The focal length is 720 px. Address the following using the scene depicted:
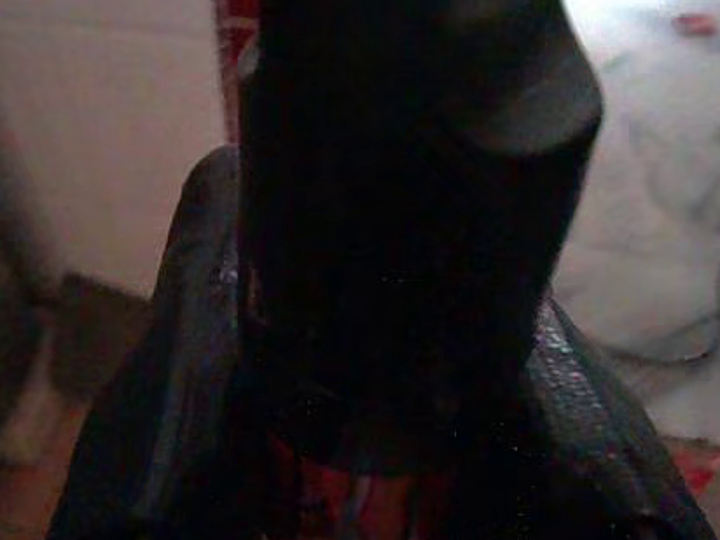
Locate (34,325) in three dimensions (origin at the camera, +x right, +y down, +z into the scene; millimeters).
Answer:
(-399, 68, 851)

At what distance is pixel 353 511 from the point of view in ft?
0.232

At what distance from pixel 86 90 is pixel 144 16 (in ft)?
0.402

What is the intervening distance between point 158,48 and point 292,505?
0.622 m

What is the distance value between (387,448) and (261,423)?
0.038 feet

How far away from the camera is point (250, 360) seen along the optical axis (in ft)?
0.209

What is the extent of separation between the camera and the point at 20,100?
2.332 feet

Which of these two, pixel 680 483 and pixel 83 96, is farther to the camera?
pixel 83 96

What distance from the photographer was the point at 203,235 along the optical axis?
0.077 metres

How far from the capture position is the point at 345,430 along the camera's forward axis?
0.207ft

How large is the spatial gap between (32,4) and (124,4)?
0.321 ft

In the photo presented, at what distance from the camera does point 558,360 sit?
6.8 cm

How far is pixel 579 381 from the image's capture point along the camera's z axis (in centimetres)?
6.6

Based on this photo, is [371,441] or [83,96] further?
[83,96]

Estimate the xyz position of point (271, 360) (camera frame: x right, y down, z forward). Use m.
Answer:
(-0.008, 0.008, 0.062)

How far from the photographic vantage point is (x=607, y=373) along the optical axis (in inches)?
2.73

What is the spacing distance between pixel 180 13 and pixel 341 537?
595 millimetres

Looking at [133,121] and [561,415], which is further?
[133,121]

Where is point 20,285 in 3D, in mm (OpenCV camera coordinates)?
(-399, 18, 811)

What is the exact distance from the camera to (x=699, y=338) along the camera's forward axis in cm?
102.2
